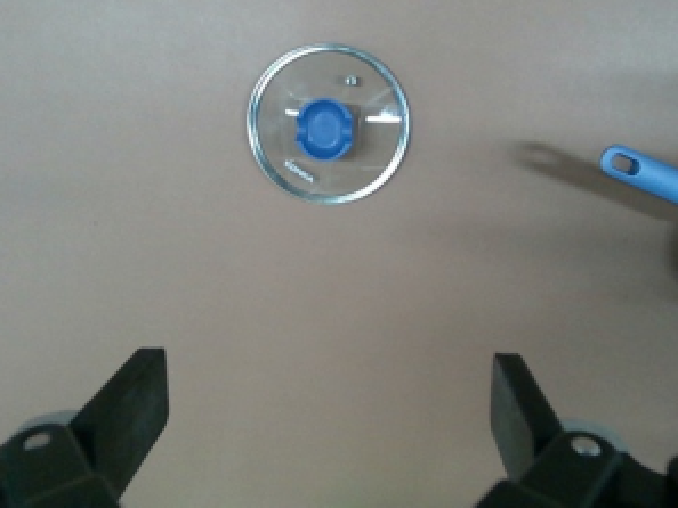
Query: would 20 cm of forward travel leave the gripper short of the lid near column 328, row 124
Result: yes
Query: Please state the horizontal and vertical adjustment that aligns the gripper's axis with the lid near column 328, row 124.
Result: left: 2.6 cm / up: 8.0 cm
